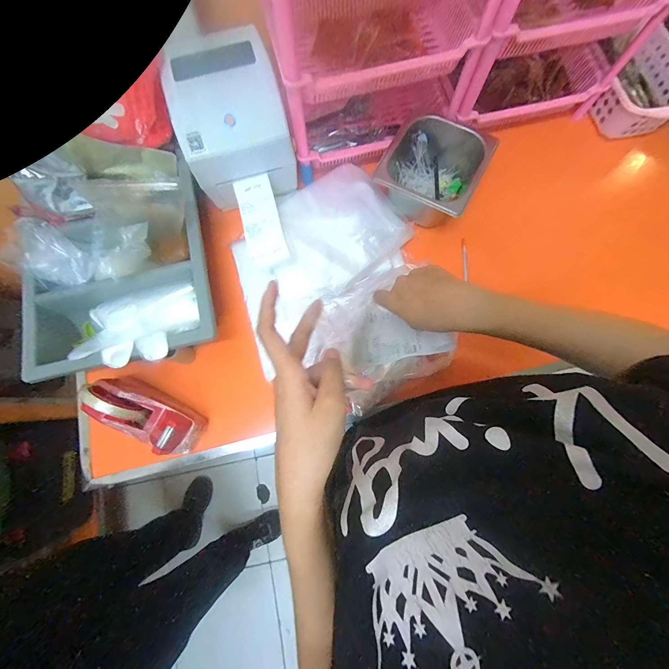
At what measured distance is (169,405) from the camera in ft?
1.583

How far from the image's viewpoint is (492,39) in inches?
16.56

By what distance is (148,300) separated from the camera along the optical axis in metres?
0.497

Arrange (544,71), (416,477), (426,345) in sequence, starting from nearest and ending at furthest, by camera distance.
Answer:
(416,477), (426,345), (544,71)

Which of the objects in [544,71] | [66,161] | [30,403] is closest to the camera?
[66,161]

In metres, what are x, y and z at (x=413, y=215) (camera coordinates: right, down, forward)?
(0.148, -0.222, 0.572)

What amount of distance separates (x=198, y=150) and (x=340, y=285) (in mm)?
302

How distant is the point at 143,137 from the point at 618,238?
1081mm

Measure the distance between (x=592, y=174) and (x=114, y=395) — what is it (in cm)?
104.4

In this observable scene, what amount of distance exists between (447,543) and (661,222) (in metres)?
0.959

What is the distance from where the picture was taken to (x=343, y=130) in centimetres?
59.7

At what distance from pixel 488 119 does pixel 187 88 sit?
1.816ft

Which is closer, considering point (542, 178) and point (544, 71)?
point (544, 71)

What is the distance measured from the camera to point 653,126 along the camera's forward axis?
0.579 metres

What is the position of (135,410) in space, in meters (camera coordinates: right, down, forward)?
(-0.292, 0.111, 0.448)

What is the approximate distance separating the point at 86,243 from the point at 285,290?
343 millimetres

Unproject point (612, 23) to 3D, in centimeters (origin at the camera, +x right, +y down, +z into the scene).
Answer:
(40.2, -45.1, 44.3)

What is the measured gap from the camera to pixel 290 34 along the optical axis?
371 millimetres

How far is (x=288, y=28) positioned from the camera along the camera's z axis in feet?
1.207

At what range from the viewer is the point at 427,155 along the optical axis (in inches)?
21.66

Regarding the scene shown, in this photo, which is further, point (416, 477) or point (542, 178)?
point (542, 178)

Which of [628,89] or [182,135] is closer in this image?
[182,135]

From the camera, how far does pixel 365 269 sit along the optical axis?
0.525m
